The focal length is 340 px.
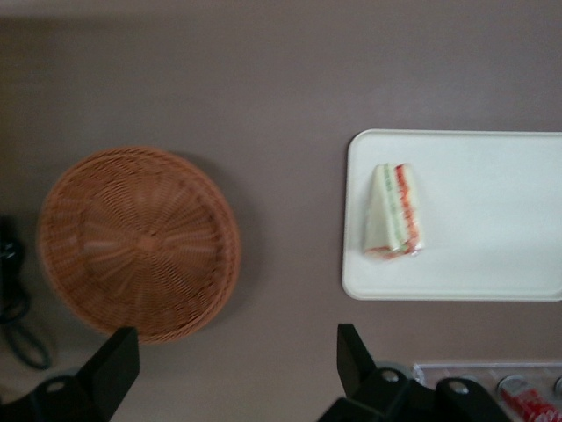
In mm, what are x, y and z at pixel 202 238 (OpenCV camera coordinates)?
(-126, 36, 530)

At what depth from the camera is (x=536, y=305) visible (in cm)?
55.9

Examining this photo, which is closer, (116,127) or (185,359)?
(116,127)

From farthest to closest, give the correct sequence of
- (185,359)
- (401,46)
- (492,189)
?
1. (185,359)
2. (492,189)
3. (401,46)

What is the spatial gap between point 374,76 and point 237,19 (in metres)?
0.214

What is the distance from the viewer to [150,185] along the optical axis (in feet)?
1.684

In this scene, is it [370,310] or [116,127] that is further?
[370,310]

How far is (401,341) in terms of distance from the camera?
0.572 meters

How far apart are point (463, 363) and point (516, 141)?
37.4cm

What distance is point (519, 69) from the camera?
19.44 inches

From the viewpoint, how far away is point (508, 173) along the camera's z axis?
1.705ft

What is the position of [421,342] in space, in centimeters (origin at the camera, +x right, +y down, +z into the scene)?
(23.2, 21.4, 57.2)

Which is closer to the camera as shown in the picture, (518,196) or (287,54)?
(287,54)

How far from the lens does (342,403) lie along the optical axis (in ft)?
0.279

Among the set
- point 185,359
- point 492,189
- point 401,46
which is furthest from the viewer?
point 185,359

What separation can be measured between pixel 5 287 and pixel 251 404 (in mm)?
447

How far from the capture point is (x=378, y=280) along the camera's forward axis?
551mm

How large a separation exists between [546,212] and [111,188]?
0.673 m

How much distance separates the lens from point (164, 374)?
0.588 metres

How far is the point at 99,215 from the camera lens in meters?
0.524

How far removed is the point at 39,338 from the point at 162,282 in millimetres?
245

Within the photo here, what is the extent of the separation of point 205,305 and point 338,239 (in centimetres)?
22.9

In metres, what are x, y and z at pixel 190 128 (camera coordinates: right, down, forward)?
(-0.140, -0.131, 0.513)
